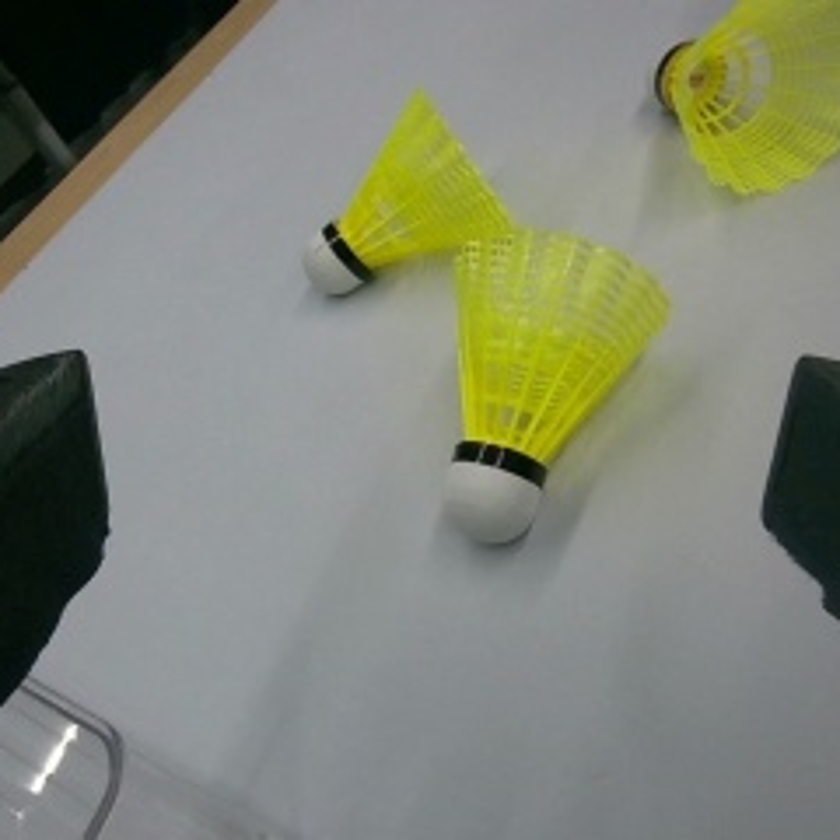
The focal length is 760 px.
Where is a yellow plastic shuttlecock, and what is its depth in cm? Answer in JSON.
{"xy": [425, 204], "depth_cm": 27.8}
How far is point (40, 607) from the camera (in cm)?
7.9
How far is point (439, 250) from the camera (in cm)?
30.6
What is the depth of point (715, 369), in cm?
22.6
